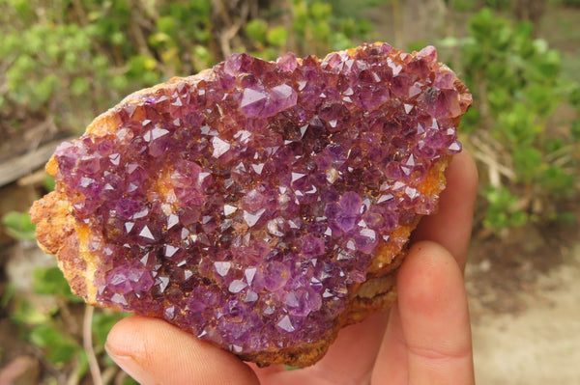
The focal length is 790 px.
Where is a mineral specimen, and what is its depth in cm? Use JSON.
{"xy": [256, 197], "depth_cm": 19.2}
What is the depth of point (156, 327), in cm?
19.7
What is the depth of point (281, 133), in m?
0.19
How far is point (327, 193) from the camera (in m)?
0.20
